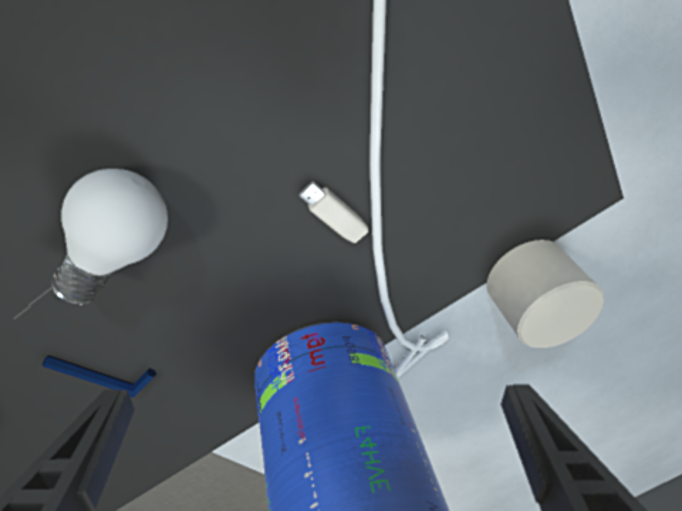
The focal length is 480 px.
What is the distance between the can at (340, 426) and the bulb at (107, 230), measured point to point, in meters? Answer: 0.117
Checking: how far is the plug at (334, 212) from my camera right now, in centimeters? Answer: 19.9
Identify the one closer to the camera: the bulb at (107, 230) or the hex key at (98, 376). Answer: bulb
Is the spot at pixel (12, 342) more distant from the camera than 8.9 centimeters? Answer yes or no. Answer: Yes.
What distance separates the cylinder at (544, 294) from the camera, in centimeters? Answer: 22.1
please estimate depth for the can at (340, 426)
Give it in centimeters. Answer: 19.7
